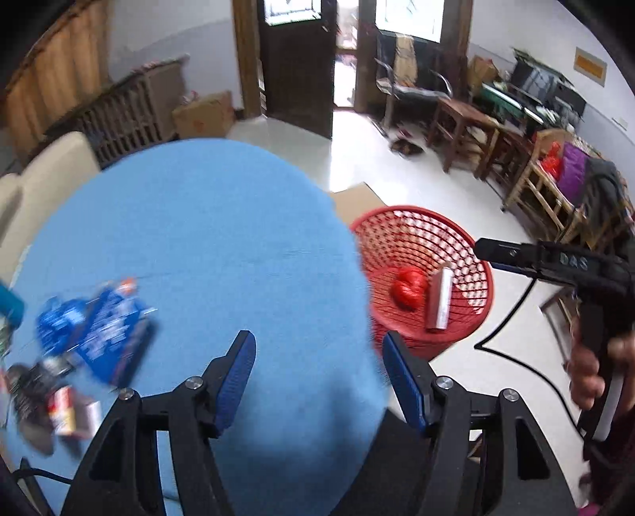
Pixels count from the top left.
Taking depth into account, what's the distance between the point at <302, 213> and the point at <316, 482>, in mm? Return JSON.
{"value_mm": 291}
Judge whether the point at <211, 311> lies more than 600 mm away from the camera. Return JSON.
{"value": false}
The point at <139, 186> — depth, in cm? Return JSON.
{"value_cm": 37.1}
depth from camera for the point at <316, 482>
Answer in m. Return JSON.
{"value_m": 0.141}
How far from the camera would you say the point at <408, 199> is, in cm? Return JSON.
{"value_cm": 123.5}
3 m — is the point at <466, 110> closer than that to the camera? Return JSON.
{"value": true}
